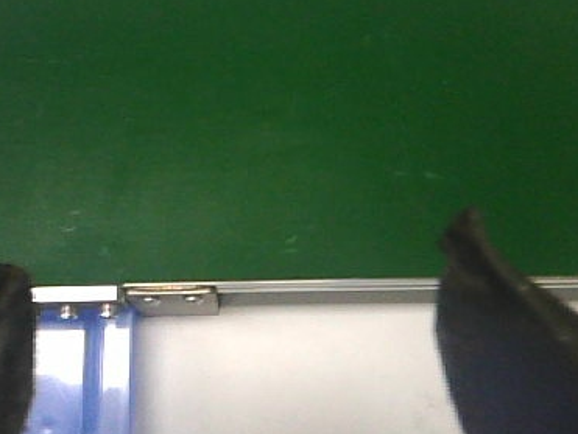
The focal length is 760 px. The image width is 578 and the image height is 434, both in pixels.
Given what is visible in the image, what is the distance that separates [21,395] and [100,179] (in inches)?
7.42

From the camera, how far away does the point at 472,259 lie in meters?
0.108

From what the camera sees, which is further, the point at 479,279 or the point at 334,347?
the point at 334,347

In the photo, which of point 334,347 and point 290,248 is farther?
point 334,347

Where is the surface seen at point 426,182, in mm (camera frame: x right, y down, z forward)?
(52, -13, 296)

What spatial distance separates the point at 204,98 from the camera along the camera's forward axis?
0.973 feet

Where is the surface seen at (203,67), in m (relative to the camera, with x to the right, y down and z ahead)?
(-0.034, -0.060, 0.299)

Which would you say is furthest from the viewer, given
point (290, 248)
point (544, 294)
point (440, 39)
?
point (440, 39)

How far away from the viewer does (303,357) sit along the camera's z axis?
1.118ft

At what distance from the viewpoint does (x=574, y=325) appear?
0.296ft

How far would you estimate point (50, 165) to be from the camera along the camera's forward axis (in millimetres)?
287

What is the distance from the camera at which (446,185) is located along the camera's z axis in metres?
0.296

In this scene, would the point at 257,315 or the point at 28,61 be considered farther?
the point at 257,315

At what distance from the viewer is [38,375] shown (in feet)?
1.082

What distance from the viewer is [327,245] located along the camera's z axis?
0.287 metres

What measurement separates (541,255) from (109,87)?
175 millimetres

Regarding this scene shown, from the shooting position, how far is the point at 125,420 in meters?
0.304

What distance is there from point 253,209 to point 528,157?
0.108m

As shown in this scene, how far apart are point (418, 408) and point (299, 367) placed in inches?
2.06

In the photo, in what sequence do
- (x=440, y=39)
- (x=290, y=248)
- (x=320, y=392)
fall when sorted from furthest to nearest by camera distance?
1. (x=320, y=392)
2. (x=440, y=39)
3. (x=290, y=248)

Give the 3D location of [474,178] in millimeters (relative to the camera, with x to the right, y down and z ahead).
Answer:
(70, -15, 297)

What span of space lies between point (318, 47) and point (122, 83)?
8.0 centimetres

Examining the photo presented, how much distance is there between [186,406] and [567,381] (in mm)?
264
